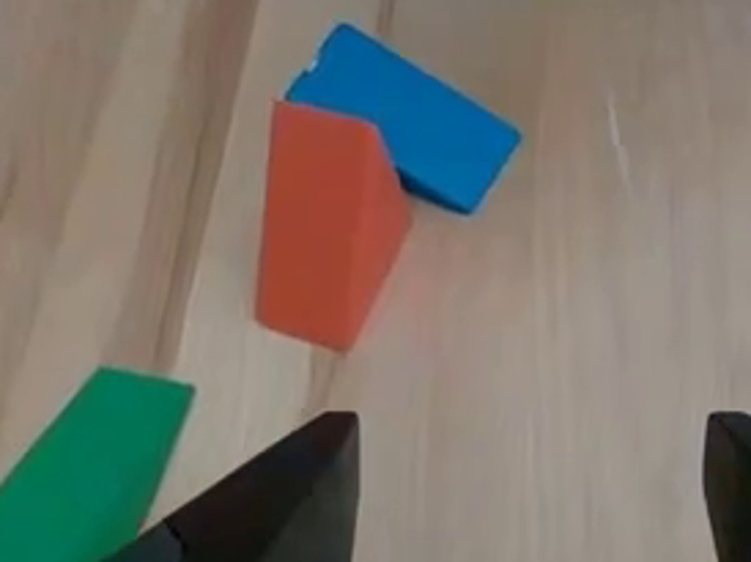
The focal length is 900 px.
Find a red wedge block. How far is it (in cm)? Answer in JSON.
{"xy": [338, 201], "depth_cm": 21.4}
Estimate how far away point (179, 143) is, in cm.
26.8
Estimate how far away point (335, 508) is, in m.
0.091
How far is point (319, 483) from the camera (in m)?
0.085
